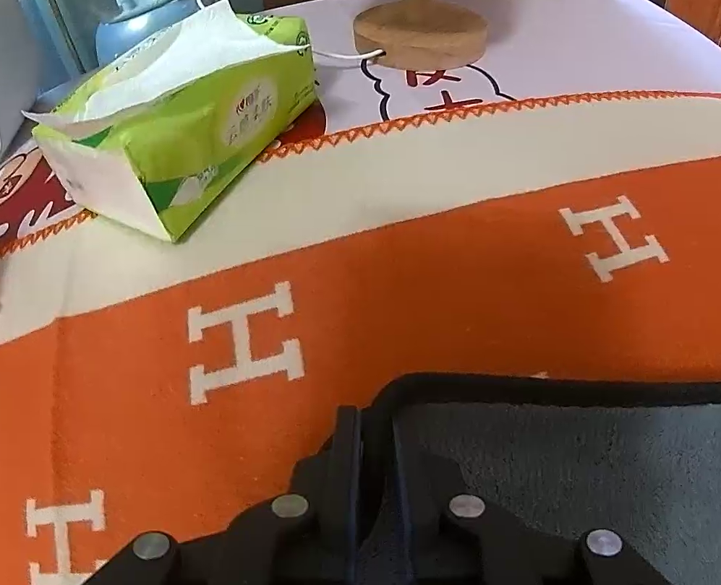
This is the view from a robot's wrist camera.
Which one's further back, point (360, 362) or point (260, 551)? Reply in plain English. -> That would be point (360, 362).
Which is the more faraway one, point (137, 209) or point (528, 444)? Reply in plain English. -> Point (137, 209) is further away.
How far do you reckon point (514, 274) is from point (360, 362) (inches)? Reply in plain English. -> Straight line: 2.9 in.
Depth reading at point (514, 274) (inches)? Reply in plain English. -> About 7.0 in.
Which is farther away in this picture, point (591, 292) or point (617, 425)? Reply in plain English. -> The farther one is point (591, 292).
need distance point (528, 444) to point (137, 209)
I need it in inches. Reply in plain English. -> roughly 7.3 in
